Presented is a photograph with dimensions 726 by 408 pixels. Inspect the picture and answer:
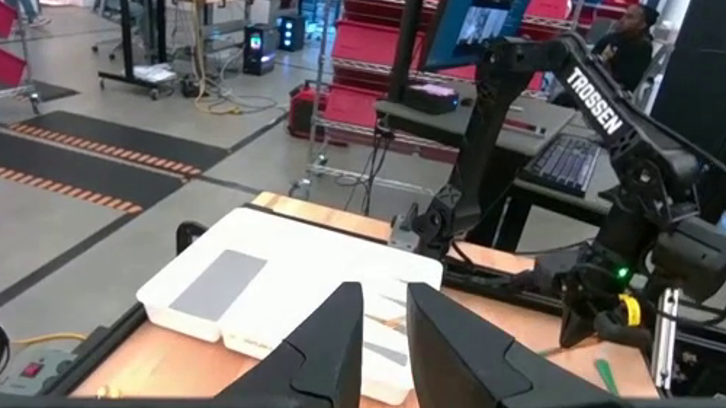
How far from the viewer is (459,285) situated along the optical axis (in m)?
0.825

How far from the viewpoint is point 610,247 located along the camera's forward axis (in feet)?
1.826

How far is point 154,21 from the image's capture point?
4.359 meters

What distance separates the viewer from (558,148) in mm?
1363

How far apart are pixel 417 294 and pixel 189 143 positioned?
3528 millimetres

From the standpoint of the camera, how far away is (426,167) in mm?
3267

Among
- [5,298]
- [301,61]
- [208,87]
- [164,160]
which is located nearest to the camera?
[5,298]

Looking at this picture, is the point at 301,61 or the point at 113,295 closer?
the point at 113,295

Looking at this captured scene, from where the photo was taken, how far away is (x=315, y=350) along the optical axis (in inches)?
2.76

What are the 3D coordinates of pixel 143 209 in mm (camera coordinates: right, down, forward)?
(-1183, 32, 2479)

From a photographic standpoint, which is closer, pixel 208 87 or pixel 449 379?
pixel 449 379

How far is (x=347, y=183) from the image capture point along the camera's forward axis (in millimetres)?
3091

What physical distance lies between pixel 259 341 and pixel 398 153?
2804 mm

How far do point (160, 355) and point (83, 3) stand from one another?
21.491 ft

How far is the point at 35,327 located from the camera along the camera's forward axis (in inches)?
64.92

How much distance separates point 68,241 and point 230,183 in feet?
3.276

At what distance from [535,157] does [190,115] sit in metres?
3.337

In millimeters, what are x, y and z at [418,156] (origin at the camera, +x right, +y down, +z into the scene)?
(368, -315, 3171)

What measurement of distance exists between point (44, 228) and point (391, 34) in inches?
78.15

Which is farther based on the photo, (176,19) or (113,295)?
(176,19)

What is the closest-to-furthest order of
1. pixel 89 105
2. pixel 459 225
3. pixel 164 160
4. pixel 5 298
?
1. pixel 459 225
2. pixel 5 298
3. pixel 164 160
4. pixel 89 105

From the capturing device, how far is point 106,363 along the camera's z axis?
560mm

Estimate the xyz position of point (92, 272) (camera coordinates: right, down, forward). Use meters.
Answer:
(-1.170, 0.294, 1.967)
